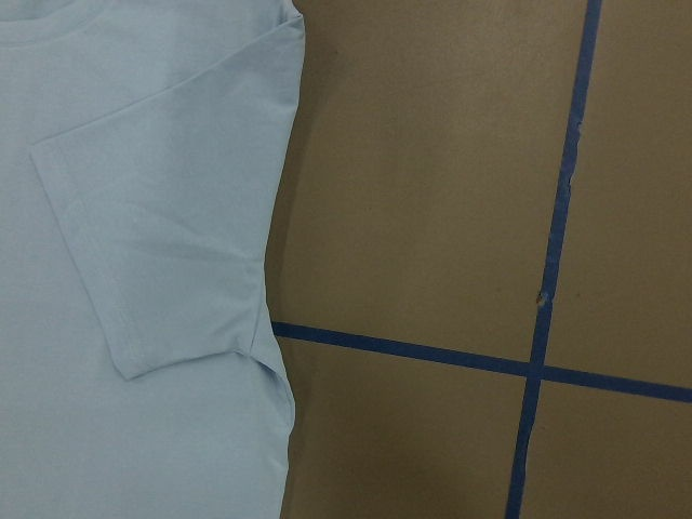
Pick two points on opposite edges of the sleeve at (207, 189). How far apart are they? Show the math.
Actual size ≈ 17.5 cm
Edges: (167, 89), (258, 315)
Size in pixels = √((258 − 167)² + (315 − 89)²) = 244 px
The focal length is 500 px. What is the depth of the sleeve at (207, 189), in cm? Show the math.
Depth = focal length × actual size / size in pixels = 500 × 17.5 / 244 = 35.9 cm
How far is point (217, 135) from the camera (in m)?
0.358
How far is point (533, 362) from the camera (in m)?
0.347
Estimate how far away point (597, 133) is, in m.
0.351
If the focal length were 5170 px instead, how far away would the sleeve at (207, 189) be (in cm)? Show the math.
Depth = focal length × actual size / size in pixels = 5170 × 17.5 / 244 = 370.8 cm
